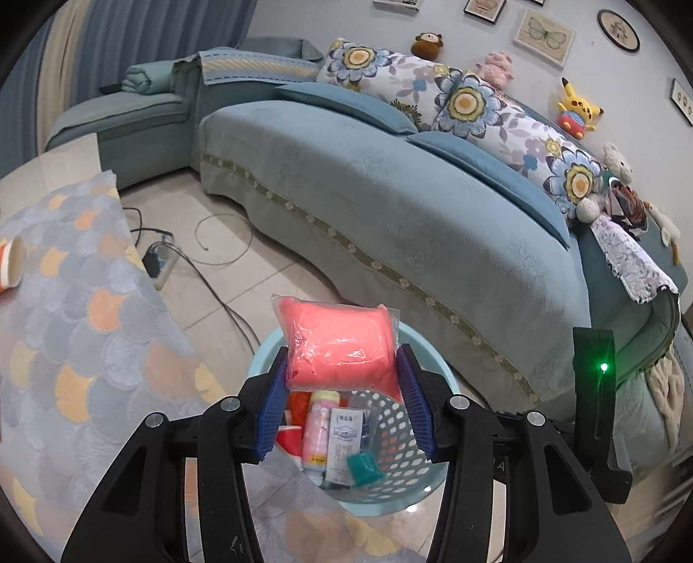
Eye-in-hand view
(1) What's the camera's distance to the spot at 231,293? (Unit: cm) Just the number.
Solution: 72.5
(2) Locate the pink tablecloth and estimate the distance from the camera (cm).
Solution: Can't see any pink tablecloth
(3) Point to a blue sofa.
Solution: 390,195
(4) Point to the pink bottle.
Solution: 318,429
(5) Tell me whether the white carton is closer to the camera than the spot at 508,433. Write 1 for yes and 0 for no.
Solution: 0
